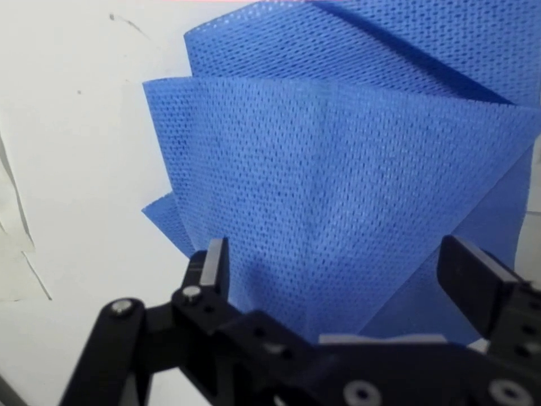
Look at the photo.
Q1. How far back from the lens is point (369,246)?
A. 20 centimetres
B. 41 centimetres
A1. A.

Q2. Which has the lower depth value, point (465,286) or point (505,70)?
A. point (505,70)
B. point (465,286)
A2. B.

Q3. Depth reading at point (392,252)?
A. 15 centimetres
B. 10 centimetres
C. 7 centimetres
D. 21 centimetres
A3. D.

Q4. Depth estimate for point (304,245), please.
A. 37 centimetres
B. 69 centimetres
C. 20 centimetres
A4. C.

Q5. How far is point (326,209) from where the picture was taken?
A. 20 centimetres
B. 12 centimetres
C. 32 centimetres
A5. A.

